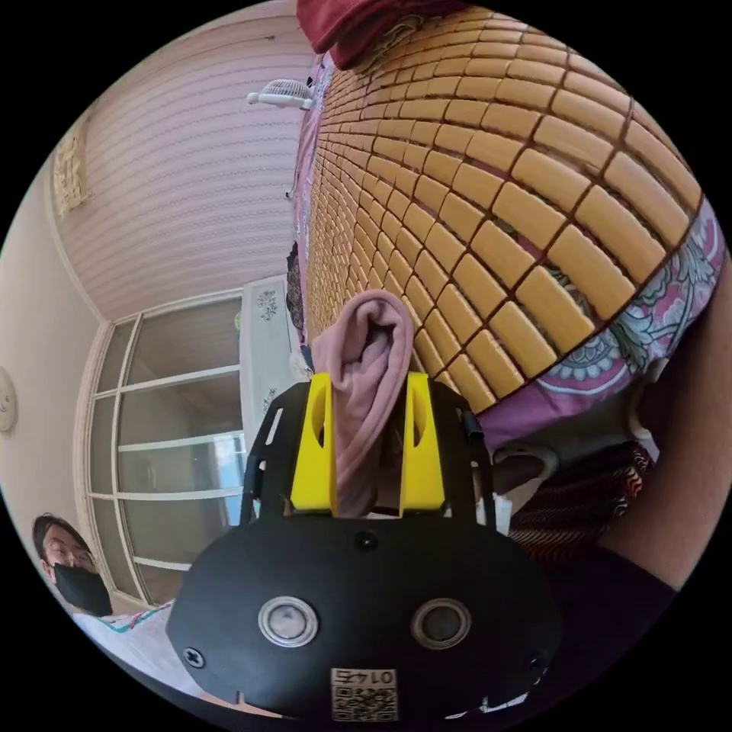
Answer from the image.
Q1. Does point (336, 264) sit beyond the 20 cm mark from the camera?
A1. yes

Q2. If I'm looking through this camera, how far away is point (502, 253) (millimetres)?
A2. It's 98 mm away.

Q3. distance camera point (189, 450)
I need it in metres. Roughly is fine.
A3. It's about 1.33 m away.

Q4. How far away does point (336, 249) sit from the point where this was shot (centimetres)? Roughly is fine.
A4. Roughly 42 cm from the viewpoint.

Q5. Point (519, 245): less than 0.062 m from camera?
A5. no

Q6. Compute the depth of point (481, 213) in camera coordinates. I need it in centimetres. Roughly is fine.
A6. Roughly 10 cm from the viewpoint.

